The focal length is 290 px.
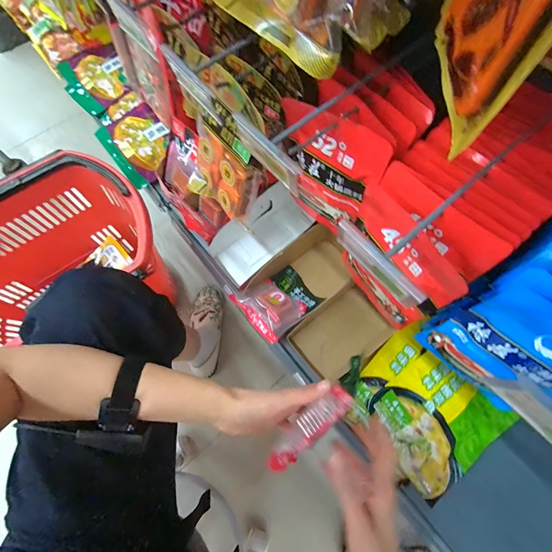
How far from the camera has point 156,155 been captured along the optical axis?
69.4 centimetres

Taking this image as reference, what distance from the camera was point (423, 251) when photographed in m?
0.320

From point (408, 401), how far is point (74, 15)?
3.894ft

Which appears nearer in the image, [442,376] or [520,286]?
[520,286]

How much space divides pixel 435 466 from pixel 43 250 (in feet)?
2.920

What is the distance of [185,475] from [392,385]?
0.471 meters

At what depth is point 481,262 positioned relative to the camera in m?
0.319

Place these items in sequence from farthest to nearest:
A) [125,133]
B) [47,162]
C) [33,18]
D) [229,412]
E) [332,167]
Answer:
[33,18]
[125,133]
[47,162]
[332,167]
[229,412]

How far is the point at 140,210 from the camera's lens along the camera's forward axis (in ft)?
1.652

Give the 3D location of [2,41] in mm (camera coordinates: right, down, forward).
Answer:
(-946, -812, 997)

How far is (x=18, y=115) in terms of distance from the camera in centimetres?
119.6

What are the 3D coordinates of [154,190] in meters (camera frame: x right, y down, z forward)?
(-0.306, -0.216, 0.723)

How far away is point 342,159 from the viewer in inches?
15.17

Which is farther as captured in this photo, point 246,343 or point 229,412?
point 246,343

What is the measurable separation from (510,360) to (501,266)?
10.9 cm

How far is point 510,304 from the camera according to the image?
0.321m

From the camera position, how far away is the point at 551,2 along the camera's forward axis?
0.140 metres

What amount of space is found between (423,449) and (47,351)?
0.571 metres

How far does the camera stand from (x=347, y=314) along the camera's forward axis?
24.29 inches

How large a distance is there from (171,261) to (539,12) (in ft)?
2.813

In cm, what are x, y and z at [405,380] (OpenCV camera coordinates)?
(23.9, 19.3, 53.2)

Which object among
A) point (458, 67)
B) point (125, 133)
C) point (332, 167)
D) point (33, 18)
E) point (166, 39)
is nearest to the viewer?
point (458, 67)

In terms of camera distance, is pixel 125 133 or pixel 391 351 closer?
pixel 391 351
